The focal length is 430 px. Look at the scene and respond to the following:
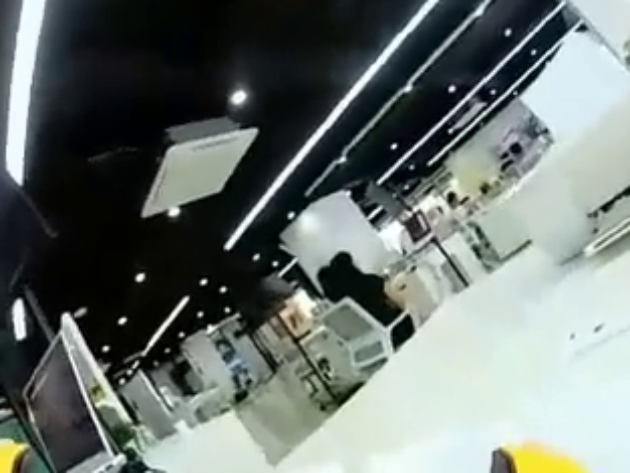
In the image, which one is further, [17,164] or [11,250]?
[17,164]

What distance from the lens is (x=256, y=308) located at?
4.797 meters

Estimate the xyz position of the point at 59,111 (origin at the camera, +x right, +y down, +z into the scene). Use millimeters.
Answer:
(-1640, -854, 2329)

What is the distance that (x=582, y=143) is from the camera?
496 mm

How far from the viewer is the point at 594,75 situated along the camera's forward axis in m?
0.669

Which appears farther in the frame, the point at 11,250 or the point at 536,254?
the point at 536,254

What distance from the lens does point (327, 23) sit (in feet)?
10.924

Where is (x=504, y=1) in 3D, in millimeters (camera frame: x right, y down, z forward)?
(2573, -3098, 4571)

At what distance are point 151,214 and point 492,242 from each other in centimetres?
404.8

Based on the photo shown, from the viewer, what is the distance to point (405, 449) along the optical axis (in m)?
0.394

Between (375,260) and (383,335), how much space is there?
283.9 cm

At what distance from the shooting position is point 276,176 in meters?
4.815

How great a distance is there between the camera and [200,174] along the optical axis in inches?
140.31

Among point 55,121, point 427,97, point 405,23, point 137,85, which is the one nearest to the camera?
point 55,121

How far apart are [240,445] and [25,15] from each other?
2.235 meters

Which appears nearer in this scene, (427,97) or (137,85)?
(137,85)

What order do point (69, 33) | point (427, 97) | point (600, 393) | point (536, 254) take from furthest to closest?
point (427, 97), point (69, 33), point (536, 254), point (600, 393)

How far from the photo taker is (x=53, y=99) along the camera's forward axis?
2.224m

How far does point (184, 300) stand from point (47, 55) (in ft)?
11.398

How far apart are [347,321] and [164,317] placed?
2.785 m

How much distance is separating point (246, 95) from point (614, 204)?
3.375m

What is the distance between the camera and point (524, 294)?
2.041ft

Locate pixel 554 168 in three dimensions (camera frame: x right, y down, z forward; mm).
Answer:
(344, -101, 532)
